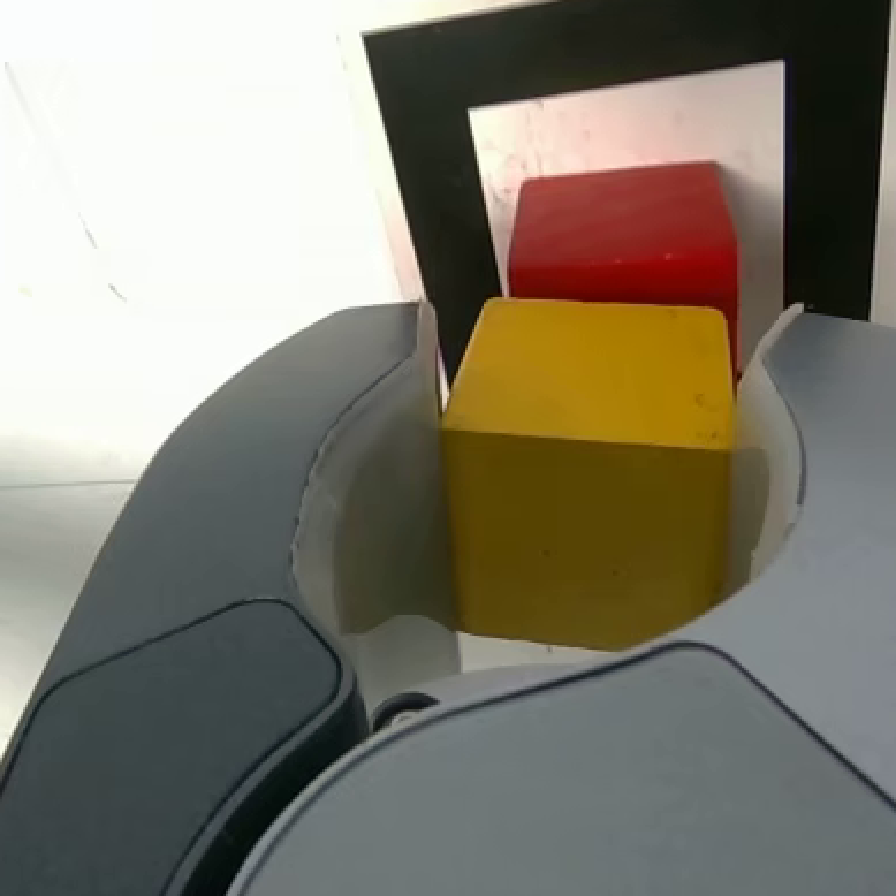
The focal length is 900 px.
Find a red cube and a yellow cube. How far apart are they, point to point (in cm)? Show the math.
Red cube: at (639, 233), depth: about 15.7 cm
Yellow cube: at (588, 422), depth: about 11.7 cm
Offset across the image: about 3.5 cm
Depth offset = 15.7 - 11.7 = 4.0 cm
Straight-line distance = sqrt(offset across the image^2 + depth offset^2) = sqrt(3.5^2 + 4.0^2) = 5.3 cm
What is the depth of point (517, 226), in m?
0.17
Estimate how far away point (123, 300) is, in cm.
22.4
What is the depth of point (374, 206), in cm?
19.9
